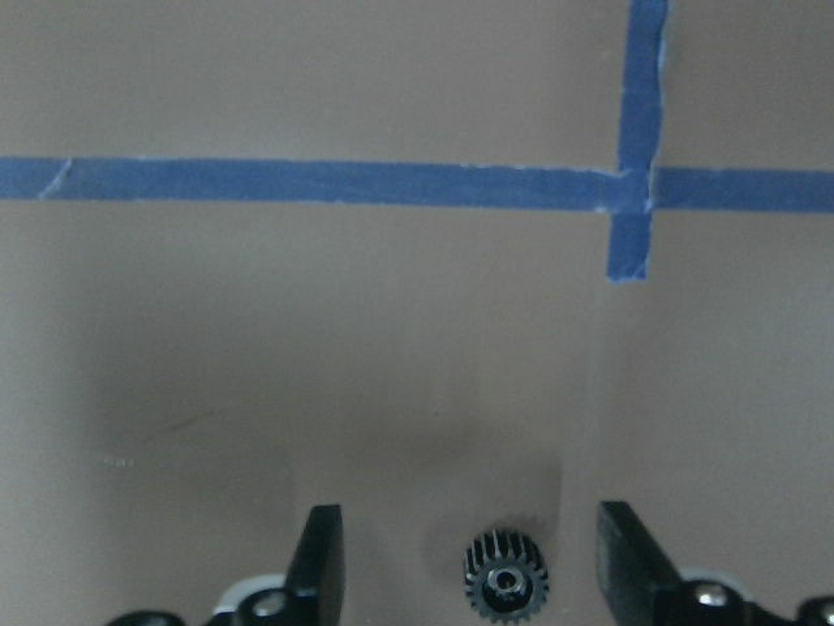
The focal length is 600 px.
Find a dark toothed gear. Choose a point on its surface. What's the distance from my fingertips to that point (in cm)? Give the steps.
Where the fingertips would meet: at (467, 532), depth ≈ 16.0 cm
Dark toothed gear: at (504, 573), depth ≈ 15.8 cm
Ahead = object depth - fingertip depth = 15.8 - 16.0 = -0.2 cm
Right of the fingertips ≈ 1.0 cm
Down from the fingertips ≈ 1.0 cm
Total distance = √(ahead² + right² + down²) = √((-0.2)² + 1.0² + 1.0²) = 1.4 cm
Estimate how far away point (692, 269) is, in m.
0.15
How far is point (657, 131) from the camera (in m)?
0.14
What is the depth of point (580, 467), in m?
0.16
